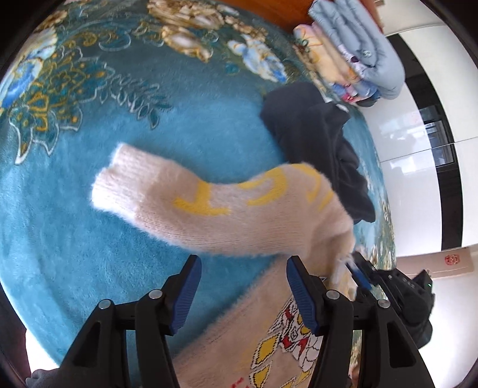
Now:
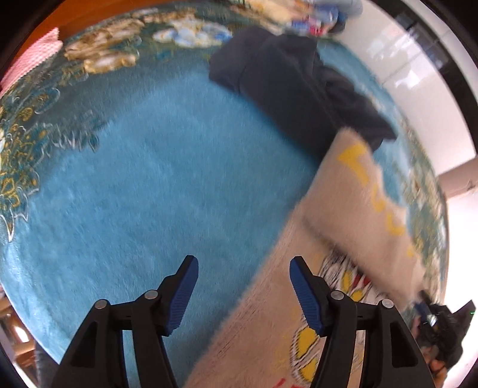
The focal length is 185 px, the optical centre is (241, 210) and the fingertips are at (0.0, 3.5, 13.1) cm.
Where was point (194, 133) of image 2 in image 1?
[237, 160]
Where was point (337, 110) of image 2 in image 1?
[340, 184]
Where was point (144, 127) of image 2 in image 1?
[201, 133]
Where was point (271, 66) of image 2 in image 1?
[312, 131]
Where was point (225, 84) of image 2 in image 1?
[270, 127]
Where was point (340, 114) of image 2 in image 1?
[340, 188]
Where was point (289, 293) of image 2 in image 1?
[268, 307]
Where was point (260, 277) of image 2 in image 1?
[252, 290]
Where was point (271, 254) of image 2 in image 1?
[263, 275]
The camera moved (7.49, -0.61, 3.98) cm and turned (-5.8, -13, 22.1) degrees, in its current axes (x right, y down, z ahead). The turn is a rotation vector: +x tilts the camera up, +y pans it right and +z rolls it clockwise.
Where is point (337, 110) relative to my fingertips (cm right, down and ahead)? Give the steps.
Same point in image 1: (340, 184)
Lens distortion: too large to triangulate
Depth ~ 23.5 cm
Right of the camera ~ 15.3 cm
Down from the camera ~ -16.0 cm
Offset = (right, down, depth) - fingertips = (15.3, -16.0, 23.5) - (0.0, 3.5, 13.1) = (15.3, -19.5, 10.4) cm
If I closed now, would that point be between the fingertips? no
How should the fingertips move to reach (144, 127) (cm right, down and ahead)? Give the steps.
Same point in image 1: (201, 133)
Lens distortion: too large to triangulate
Depth ~ 18.2 cm
Right of the camera ~ -11.6 cm
Down from the camera ~ -10.0 cm
Offset = (right, down, depth) - fingertips = (-11.6, -10.0, 18.2) - (0.0, 3.5, 13.1) = (-11.6, -13.5, 5.1) cm
If I closed now, would that point be between the fingertips? no
